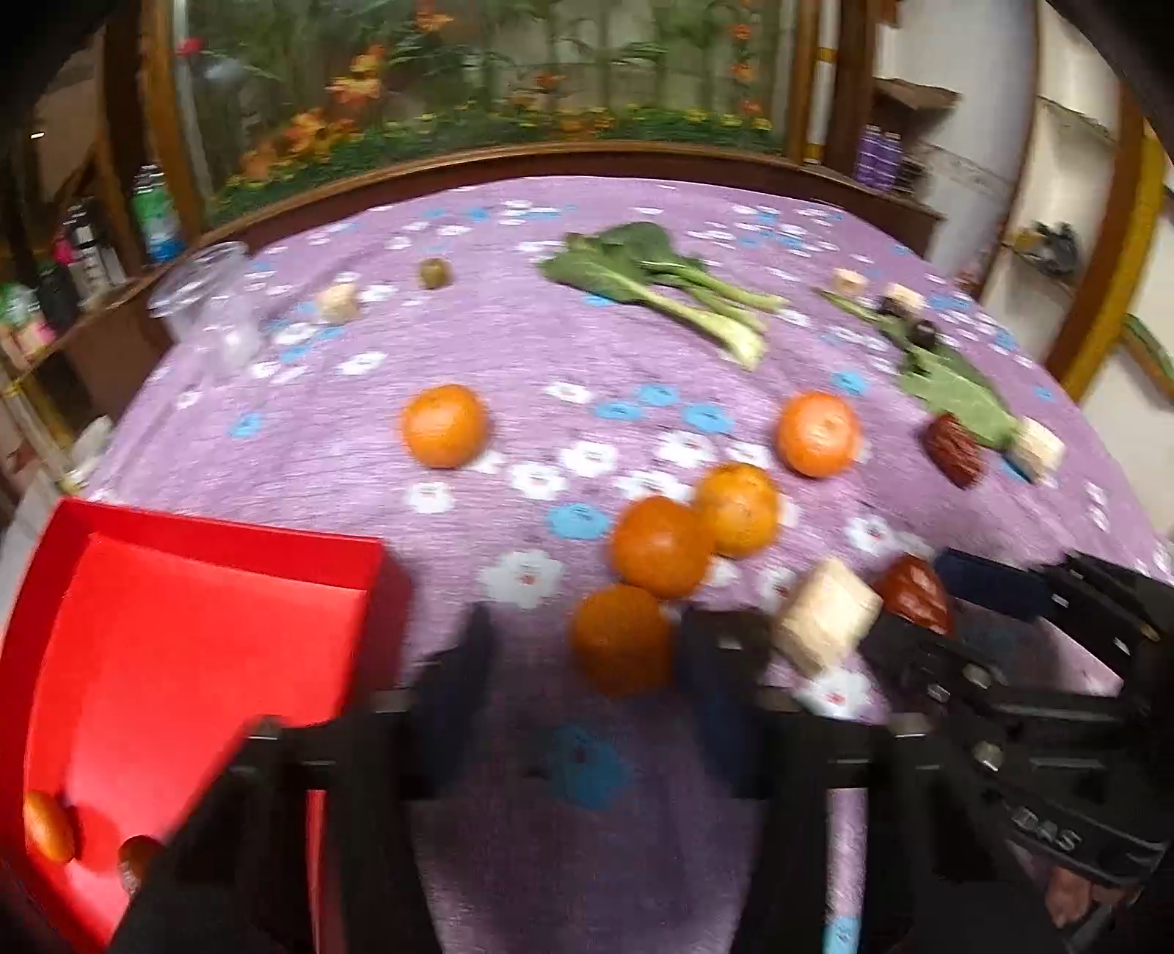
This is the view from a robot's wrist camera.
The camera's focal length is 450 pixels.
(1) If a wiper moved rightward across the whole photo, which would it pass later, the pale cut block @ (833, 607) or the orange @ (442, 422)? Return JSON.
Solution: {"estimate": "the pale cut block"}
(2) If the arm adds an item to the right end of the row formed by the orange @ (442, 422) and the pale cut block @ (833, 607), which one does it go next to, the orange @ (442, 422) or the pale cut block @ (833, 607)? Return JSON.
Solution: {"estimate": "the pale cut block"}
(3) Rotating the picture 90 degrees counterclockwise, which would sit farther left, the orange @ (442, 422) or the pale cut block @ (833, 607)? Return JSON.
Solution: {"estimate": "the orange"}
